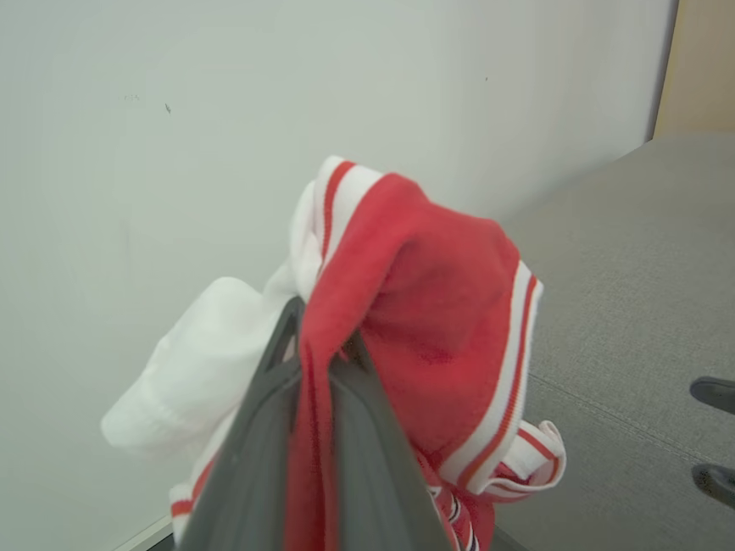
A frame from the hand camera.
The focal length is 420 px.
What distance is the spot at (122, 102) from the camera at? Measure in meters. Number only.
0.370

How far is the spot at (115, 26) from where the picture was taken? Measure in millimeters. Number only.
349

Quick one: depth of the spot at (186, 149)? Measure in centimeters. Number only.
42.6

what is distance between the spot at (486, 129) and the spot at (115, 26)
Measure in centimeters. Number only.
63.4

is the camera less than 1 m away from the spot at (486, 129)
Yep.

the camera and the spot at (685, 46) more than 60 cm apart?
Yep.

